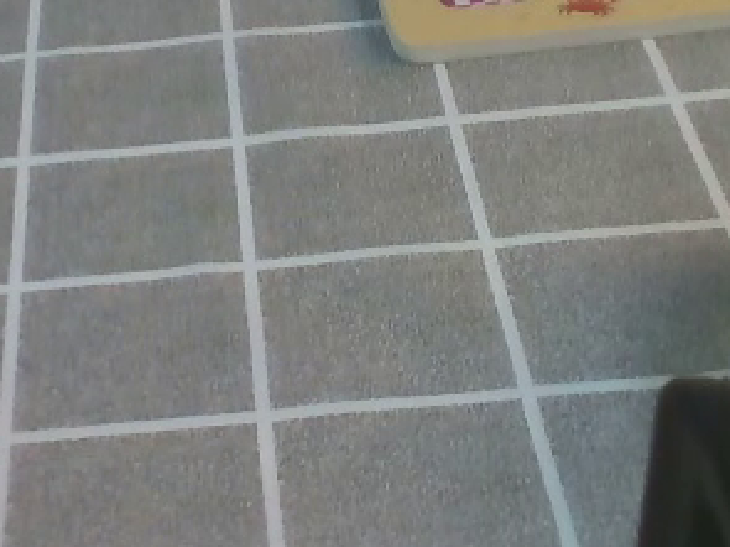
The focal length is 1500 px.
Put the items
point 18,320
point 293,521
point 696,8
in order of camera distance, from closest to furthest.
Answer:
point 293,521 → point 18,320 → point 696,8

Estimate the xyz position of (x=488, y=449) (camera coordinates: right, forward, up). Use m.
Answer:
(0.021, 0.266, -0.030)

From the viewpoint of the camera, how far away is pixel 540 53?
342 millimetres

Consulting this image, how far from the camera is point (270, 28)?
1.157 ft

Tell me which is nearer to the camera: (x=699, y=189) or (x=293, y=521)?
(x=293, y=521)

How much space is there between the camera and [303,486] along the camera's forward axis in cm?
26.1

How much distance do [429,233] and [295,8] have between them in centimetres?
8.3

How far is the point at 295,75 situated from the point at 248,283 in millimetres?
66

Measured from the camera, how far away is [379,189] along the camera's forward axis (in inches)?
12.33

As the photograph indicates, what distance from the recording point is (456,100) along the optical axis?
332mm

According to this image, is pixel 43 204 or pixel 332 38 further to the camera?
pixel 332 38

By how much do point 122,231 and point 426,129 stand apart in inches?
2.75

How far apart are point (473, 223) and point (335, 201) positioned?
2.9cm

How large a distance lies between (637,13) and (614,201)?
5.9cm

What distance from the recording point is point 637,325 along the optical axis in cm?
28.6

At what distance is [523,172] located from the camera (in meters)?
0.316

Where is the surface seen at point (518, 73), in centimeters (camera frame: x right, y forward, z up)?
(3.4, 33.8, 4.5)

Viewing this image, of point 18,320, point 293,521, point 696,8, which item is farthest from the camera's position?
point 696,8

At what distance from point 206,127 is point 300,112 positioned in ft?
0.069

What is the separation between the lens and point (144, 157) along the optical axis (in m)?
0.322

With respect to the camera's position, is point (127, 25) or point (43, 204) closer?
point (43, 204)

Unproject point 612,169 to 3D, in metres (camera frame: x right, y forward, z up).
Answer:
(0.050, 0.316, 0.022)

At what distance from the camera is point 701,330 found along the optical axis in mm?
285
